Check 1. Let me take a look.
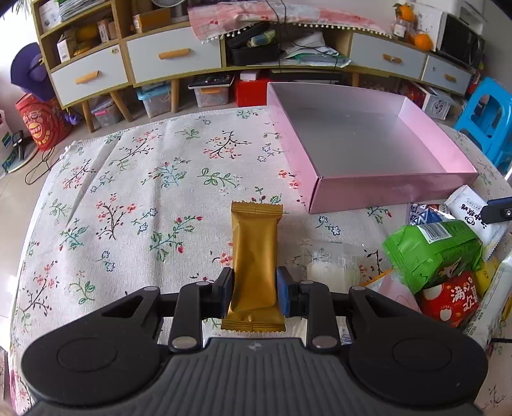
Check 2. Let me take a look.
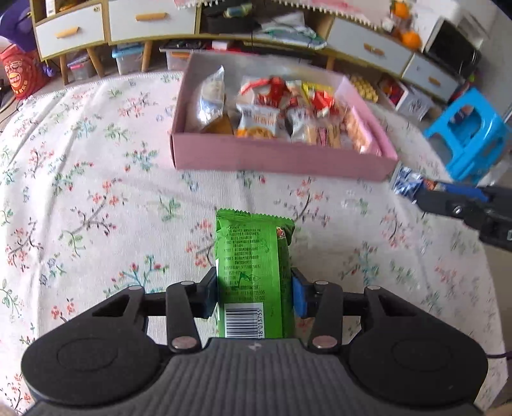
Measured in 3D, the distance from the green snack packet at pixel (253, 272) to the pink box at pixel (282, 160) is 5 inches.
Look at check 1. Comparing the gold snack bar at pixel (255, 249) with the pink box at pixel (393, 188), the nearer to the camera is the gold snack bar.
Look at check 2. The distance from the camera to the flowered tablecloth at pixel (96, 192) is 7 inches.
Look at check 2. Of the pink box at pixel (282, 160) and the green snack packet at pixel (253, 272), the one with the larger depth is the pink box.
